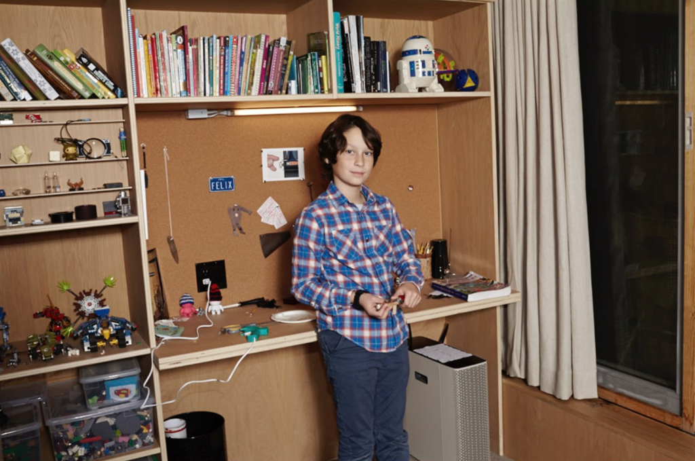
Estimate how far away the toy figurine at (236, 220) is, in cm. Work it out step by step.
Opposite edges: (236, 204), (236, 235)
Physical size ≈ 11.9 cm
Size in pixels = 235 - 204 = 31 px
Focal length ≈ 660 px
Distance = focal length · physical size / size in pixels = 660 · 11.9 / 31 = 253.4 cm
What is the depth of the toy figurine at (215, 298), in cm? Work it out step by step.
Opposite edges: (213, 282), (215, 314)
Physical size ≈ 12.1 cm
Size in pixels = √((215 - 213)² + (314 - 282)²) = 32 px
Distance = focal length · physical size / size in pixels = 660 · 12.1 / 32 = 249.6 cm
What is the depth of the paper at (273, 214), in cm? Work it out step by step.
Opposite edges: (264, 201), (278, 229)
Physical size ≈ 12.4 cm
Size in pixels = √((278 - 264)² + (229 - 201)²) = 31 px
Distance = focal length · physical size / size in pixels = 660 · 12.4 / 31 = 264.0 cm
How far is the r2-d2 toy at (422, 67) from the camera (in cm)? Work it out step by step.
Opposite edges: (416, 35), (416, 92)
Physical size ≈ 21.7 cm
Size in pixels = 92 - 35 = 57 px
Distance = focal length · physical size / size in pixels = 660 · 21.7 / 57 = 251.3 cm
